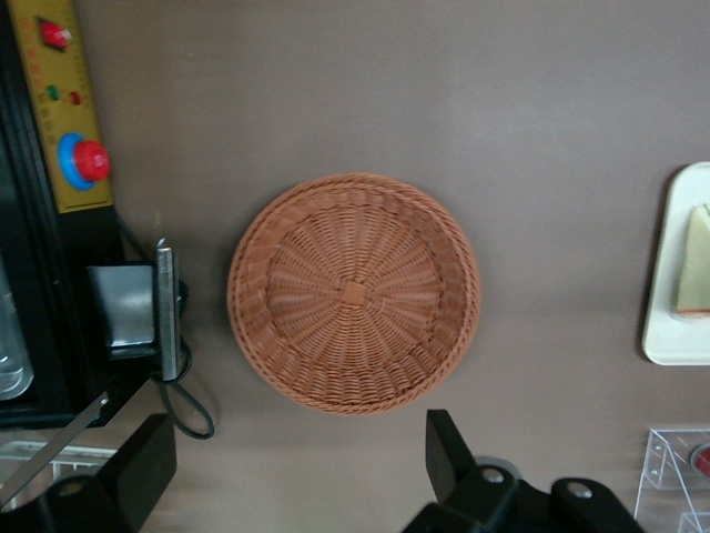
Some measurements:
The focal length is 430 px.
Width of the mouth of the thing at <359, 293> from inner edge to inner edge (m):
0.274
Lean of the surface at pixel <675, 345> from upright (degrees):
89
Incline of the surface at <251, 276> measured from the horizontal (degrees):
57
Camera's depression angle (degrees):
76
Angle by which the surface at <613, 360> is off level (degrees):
0
